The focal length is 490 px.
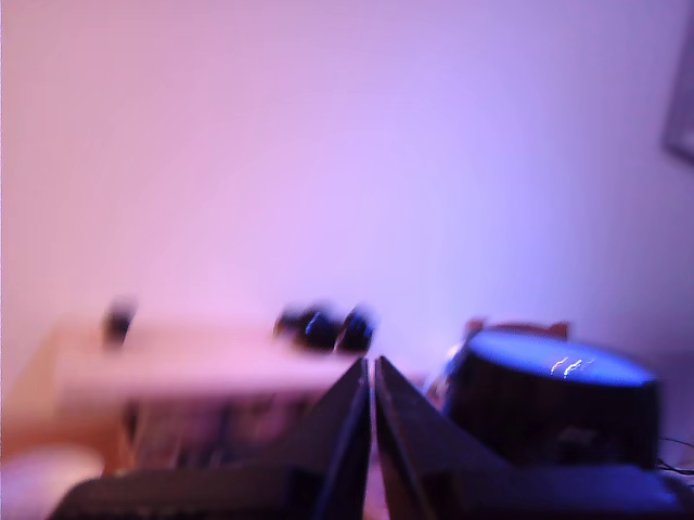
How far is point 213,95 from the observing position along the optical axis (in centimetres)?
75.4

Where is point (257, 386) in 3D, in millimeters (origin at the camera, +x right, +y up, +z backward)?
(-123, -141, -592)

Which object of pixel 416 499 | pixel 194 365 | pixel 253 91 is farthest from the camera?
pixel 253 91

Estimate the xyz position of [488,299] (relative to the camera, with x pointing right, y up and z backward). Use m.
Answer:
(0.292, -0.067, -1.107)

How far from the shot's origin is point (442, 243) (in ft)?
3.336

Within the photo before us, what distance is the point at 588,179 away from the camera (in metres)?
1.175

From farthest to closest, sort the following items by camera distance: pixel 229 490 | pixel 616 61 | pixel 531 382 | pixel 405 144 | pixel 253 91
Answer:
pixel 616 61
pixel 405 144
pixel 253 91
pixel 531 382
pixel 229 490

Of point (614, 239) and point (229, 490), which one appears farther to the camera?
point (614, 239)

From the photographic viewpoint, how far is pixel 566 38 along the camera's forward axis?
41.75 inches

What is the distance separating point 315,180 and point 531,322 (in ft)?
2.142

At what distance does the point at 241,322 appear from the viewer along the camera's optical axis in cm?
84.3

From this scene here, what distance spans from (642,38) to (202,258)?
1131mm

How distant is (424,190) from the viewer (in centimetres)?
97.2

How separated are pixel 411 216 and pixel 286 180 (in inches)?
10.47

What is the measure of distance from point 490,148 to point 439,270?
0.275 metres

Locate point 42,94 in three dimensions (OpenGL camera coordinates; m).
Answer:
(-0.418, 0.232, -0.650)

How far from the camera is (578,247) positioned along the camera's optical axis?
120.8 cm

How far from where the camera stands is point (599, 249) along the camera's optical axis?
4.076 feet

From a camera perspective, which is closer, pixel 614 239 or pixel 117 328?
pixel 117 328

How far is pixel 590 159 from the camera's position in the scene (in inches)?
45.80

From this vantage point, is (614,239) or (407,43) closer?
(407,43)

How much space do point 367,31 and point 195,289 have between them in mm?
529

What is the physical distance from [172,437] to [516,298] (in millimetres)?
834
